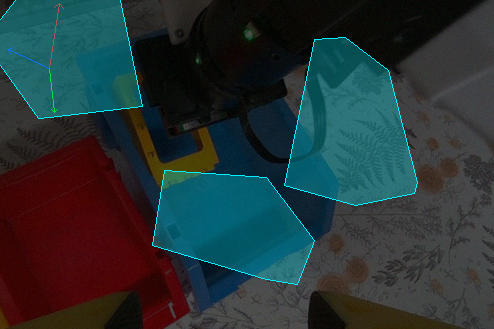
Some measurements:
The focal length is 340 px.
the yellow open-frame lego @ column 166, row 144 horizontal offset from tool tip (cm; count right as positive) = -6.3
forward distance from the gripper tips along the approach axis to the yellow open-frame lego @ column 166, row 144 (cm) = 29.8
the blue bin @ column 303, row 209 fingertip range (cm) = 26.5
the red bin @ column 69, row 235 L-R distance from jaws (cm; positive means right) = -15.4
